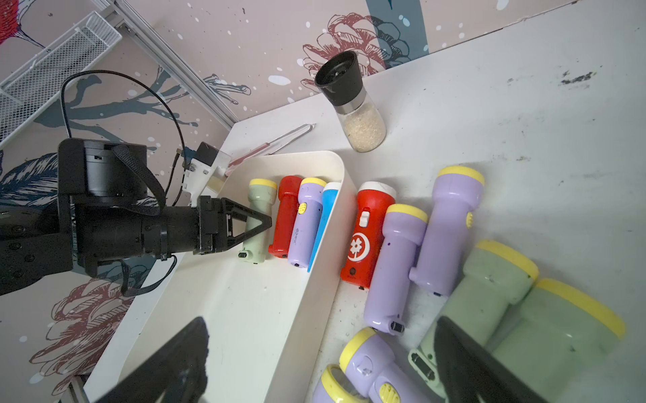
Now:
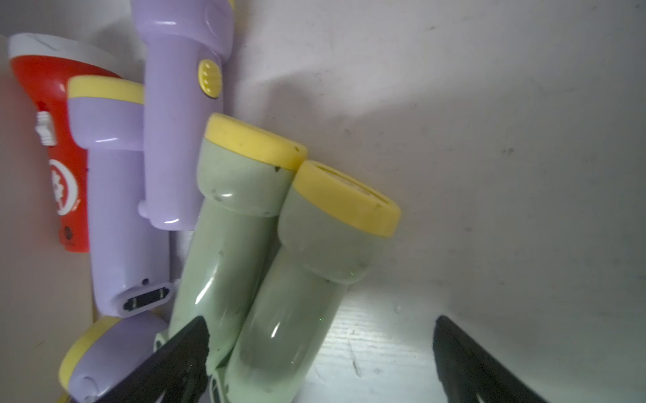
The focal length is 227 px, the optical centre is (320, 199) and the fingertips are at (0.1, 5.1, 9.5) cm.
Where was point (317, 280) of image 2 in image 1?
[563, 347]
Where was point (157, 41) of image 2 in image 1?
[448, 200]
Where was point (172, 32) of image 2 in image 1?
[459, 198]
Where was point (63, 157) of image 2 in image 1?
[367, 233]
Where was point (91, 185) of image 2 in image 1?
[383, 252]
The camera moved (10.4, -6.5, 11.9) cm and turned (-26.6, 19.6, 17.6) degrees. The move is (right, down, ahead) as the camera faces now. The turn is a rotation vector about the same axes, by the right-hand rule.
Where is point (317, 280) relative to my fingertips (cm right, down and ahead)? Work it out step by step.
Match in image 1: (563, 347)
Lens distortion: small
Corrected for the turn = (563, 347) rotated by (26.6, -19.6, -17.6) degrees = (433, 165)
Disparity in x = 433 − 317 = 116 px
Pixels from centre = 433 − 320 = 113 px
Depth = (focal length × move right − pixels from centre × move ahead) / disparity = (227 × 10.4 − 113 × 11.9) / 116 = (2360.8 − 1344.7) / 116 = 1016.1 / 116 = 8.8 cm
Right of the camera ≈ -0.1 cm
Down from the camera ≈ 2.9 cm
From the fingertips = (right, down, depth) − fingertips = (-0.1, 2.9, 8.8) − (0.1, 5.1, 9.5) = (-0.2, -2.2, -0.7) cm
Between the fingers? no
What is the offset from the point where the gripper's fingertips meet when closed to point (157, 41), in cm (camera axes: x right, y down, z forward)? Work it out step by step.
Match in image 1: (448, 200)
Lens distortion: small
Corrected for the turn = (448, 200) rotated by (26.6, -19.6, -17.6) degrees = (348, 65)
Disparity in x = 348 − 157 = 191 px
Pixels from centre = 348 − 320 = 28 px
Depth = (focal length × move right − pixels from centre × move ahead) / disparity = (227 × 10.4 − 28 × 11.9) / 191 = (2360.8 − 333.2) / 191 = 2027.6 / 191 = 10.6 cm
Right of the camera ≈ -7.7 cm
Down from the camera ≈ -6.9 cm
From the fingertips = (right, down, depth) − fingertips = (-7.7, -6.9, 10.6) − (0.1, 5.1, 9.5) = (-7.8, -12.0, 1.1) cm
Between the fingers? no
